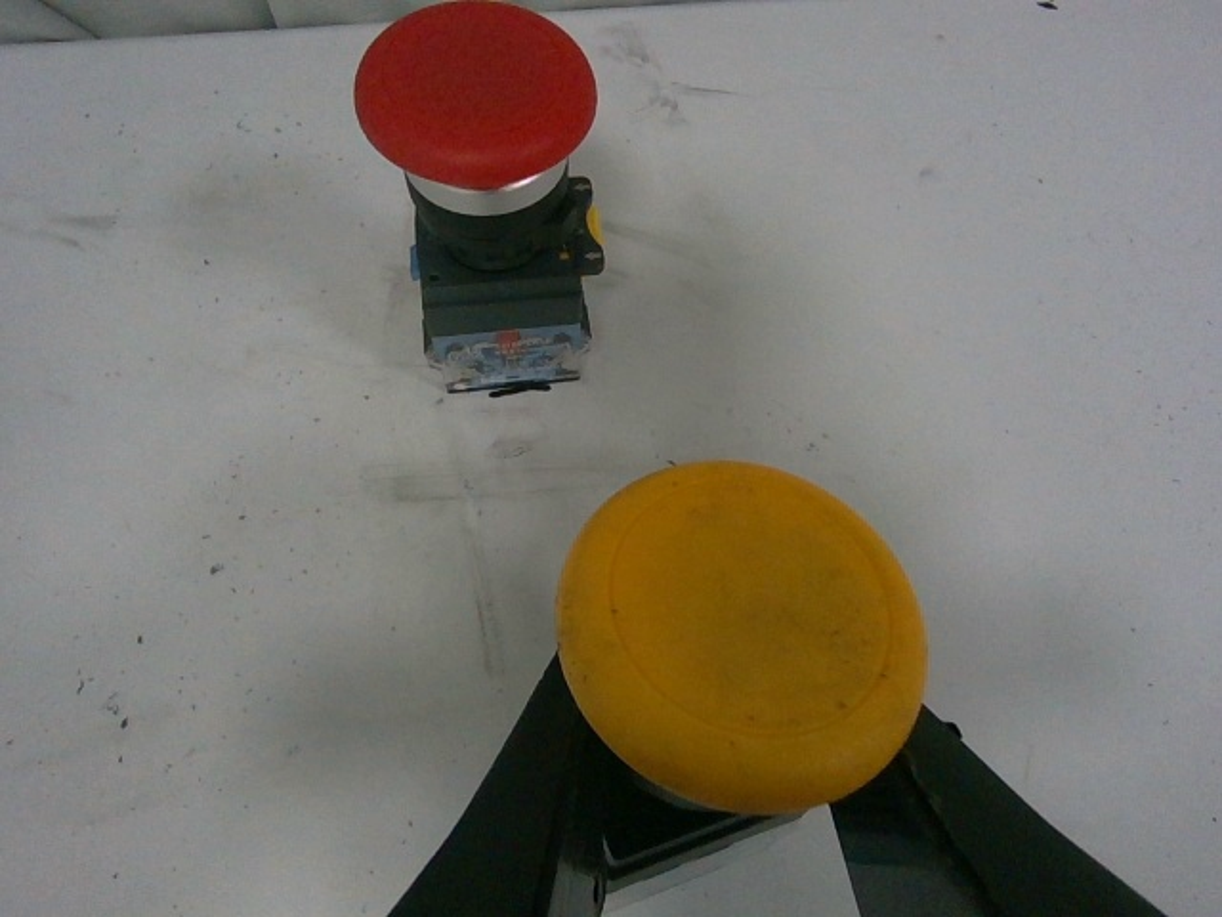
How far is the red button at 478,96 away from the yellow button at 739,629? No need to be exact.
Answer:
97 mm
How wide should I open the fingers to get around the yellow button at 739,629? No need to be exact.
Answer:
36 mm
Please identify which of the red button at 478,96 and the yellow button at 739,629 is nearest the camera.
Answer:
the yellow button
